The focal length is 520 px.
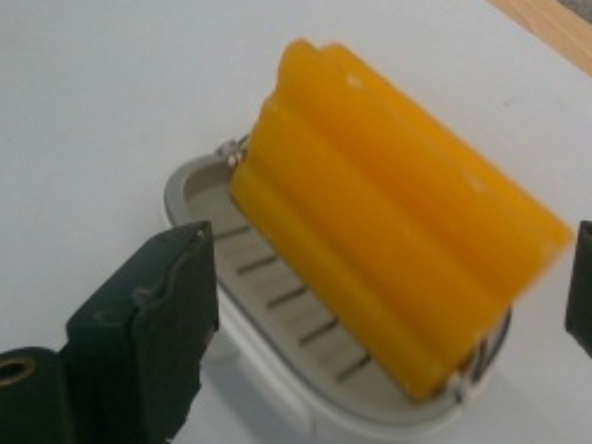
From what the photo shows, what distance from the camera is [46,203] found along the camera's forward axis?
0.253 metres

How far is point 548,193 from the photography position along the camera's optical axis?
23.6cm

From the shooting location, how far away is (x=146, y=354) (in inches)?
2.79

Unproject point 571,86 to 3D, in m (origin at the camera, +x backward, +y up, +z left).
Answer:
(-0.266, 0.074, -0.150)

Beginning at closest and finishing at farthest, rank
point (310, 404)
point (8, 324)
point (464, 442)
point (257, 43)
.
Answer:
1. point (310, 404)
2. point (464, 442)
3. point (8, 324)
4. point (257, 43)

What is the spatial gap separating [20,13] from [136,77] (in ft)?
0.303

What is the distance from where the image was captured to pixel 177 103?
0.915ft

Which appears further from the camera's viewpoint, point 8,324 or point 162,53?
point 162,53

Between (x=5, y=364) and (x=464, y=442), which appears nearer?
(x=5, y=364)

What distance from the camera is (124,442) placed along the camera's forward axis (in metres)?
0.072

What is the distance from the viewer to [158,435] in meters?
0.074

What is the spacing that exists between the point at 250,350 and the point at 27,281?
0.394 ft

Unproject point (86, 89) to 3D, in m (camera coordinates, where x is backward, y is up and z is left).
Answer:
(-0.288, 0.071, 0.110)

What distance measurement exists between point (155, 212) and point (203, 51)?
10.6cm

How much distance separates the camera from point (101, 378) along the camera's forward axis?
0.070 m

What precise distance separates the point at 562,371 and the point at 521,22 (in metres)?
0.222

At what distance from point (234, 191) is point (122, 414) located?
0.420 ft

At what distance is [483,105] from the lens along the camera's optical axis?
0.265 meters

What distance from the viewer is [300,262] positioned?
0.174 metres

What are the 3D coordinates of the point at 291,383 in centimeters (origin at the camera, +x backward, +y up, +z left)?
(-15.8, -4.9, 0.1)

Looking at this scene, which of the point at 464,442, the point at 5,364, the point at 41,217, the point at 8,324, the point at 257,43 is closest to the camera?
the point at 5,364

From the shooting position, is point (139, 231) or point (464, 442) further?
point (139, 231)

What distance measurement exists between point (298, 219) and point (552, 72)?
0.191 m
